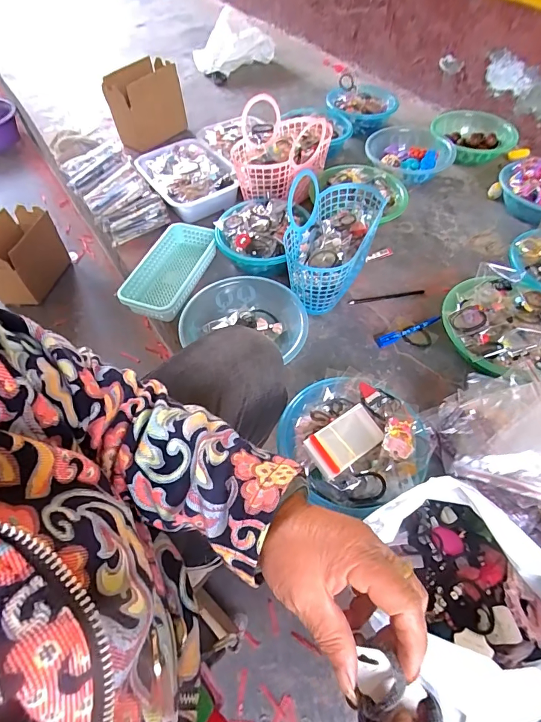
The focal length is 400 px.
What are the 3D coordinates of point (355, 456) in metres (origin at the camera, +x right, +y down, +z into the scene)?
(0.126, 0.141, 0.583)

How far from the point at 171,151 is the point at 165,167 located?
58 mm

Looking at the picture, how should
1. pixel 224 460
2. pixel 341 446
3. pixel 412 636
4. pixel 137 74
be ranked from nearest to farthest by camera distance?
pixel 412 636, pixel 224 460, pixel 341 446, pixel 137 74

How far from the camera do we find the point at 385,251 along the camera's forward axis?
95.7cm

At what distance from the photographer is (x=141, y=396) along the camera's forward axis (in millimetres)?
317

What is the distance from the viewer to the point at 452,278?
90.1cm

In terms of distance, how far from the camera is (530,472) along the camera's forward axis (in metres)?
0.544

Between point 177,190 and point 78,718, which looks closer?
point 78,718

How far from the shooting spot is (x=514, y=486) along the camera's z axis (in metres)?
0.543

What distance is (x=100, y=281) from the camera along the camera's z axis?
1.260 metres

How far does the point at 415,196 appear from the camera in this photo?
110.6 cm

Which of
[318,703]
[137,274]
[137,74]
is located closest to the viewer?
[318,703]

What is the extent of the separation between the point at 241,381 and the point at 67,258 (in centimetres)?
101.4

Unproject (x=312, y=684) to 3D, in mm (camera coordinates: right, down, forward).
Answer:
(70, 538, 657)

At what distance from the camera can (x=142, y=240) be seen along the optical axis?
3.229 feet

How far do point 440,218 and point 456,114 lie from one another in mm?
447

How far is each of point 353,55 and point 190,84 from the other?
66.2cm

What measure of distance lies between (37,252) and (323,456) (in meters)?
1.102

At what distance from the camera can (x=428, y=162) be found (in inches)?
42.90

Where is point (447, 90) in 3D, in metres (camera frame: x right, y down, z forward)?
(0.590, -0.901, 1.315)

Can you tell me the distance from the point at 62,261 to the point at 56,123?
547 millimetres

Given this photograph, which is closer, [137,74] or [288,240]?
[288,240]

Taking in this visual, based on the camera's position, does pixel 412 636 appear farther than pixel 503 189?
No
